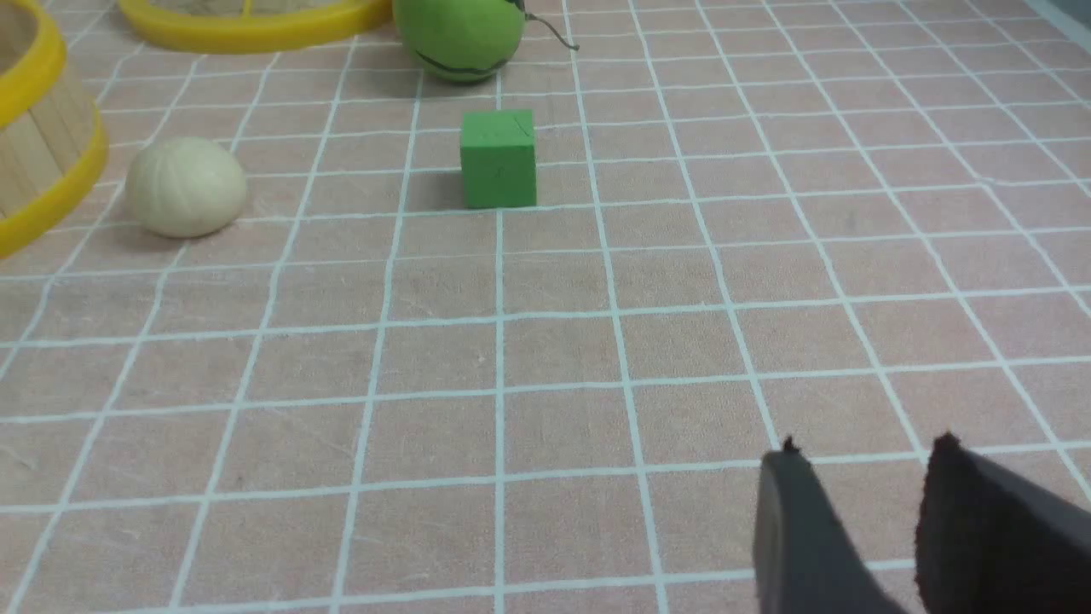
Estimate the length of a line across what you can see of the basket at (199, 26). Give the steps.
True span: about 15.8 cm
Opposite edges: (133, 27), (373, 27)
Span in the image = 373 - 133 = 240 px
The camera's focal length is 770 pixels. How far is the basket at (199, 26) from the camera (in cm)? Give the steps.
Distance = focal length * true span / span in the image = 770 * 15.8 / 240 = 50.7 cm
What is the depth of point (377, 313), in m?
0.321
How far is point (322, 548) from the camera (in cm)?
24.2
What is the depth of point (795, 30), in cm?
51.9
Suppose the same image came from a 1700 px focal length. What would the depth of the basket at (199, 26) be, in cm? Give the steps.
Distance = focal length * true span / span in the image = 1700 * 15.8 / 240 = 111.9 cm
